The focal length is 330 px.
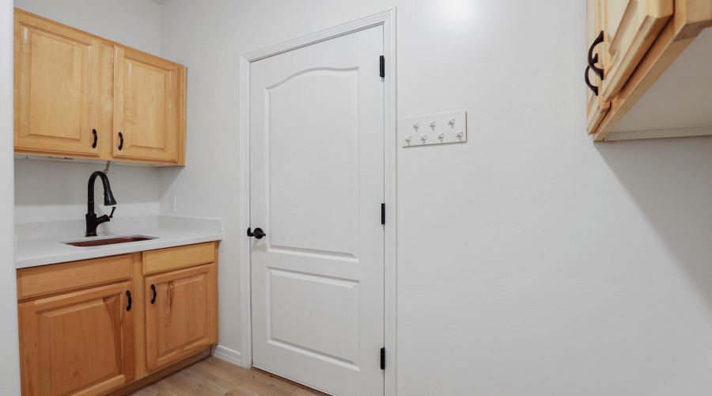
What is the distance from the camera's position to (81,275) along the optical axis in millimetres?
1605

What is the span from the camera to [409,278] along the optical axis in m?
1.59

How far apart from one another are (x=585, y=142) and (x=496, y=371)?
99 centimetres

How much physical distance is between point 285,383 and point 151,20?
2823 mm

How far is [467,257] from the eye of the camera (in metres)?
1.45

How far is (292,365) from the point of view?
1966 millimetres

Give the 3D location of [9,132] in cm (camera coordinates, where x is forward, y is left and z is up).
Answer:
(121, 127, 24)

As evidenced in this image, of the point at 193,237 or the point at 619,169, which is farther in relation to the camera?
the point at 193,237

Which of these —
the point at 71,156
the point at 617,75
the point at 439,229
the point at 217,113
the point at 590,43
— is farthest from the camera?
the point at 217,113

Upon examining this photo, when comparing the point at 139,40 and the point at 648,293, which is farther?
the point at 139,40

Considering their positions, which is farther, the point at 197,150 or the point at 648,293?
the point at 197,150

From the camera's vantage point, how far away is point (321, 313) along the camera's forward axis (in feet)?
6.09

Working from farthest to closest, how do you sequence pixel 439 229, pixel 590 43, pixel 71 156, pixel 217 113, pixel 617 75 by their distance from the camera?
pixel 217 113, pixel 71 156, pixel 439 229, pixel 590 43, pixel 617 75

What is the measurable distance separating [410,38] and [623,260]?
1.27 metres

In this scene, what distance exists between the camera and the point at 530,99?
1325mm

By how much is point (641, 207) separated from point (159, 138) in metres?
2.67

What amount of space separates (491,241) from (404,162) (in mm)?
528

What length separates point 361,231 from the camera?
5.65 ft

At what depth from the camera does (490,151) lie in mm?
1403

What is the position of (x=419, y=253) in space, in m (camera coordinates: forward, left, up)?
(1.56, -0.30, -0.26)

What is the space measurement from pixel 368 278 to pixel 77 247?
1.50 metres

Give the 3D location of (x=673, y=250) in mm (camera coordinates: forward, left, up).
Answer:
(1118, -1074, -178)

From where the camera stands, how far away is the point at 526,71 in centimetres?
133
